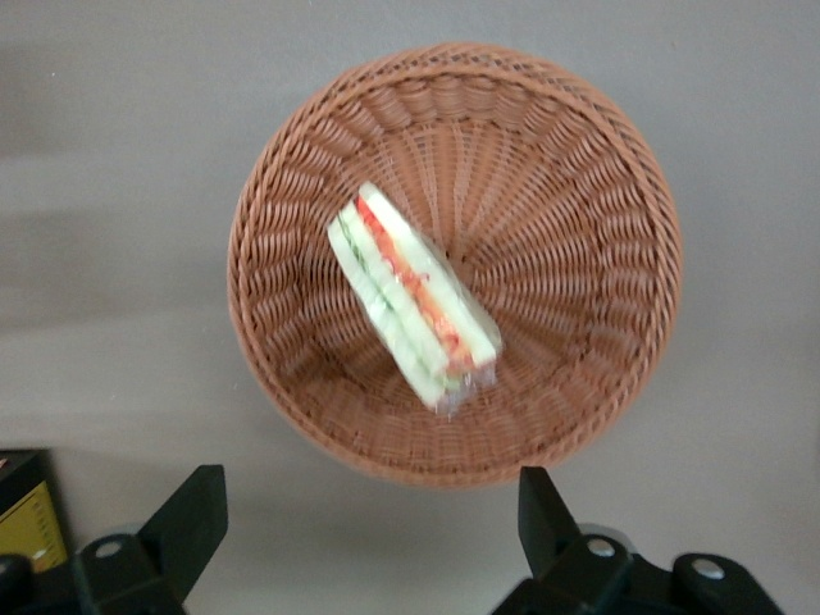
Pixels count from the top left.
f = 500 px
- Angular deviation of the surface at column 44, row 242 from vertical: 90 degrees
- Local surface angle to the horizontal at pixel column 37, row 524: 88 degrees
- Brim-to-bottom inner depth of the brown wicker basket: 0.05 m
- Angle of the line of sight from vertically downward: 15 degrees
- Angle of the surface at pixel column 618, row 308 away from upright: 28 degrees
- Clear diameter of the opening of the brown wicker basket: 0.27 m
